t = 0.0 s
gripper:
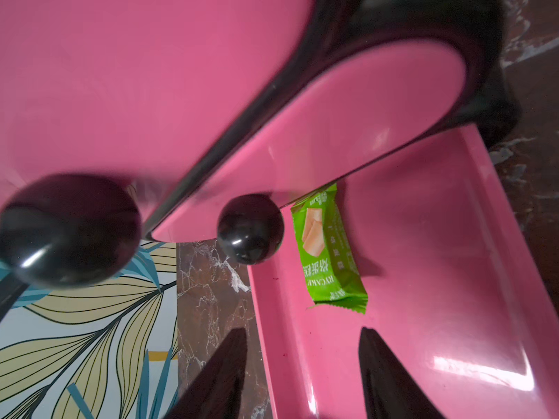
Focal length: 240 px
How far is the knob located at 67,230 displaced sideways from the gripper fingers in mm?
left by 58 millimetres
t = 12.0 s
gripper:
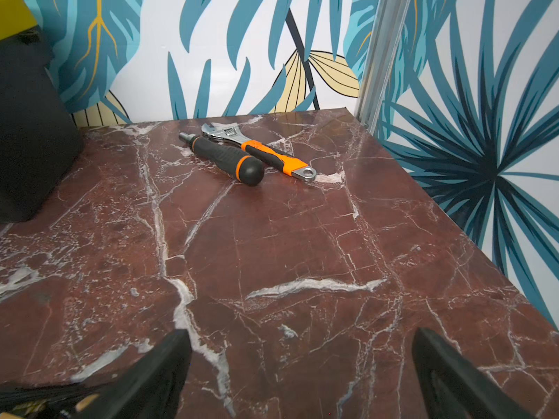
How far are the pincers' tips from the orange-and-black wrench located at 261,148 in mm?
280 millimetres
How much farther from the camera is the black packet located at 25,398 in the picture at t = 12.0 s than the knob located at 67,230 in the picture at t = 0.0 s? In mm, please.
86 millimetres
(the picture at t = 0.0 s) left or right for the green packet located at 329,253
right
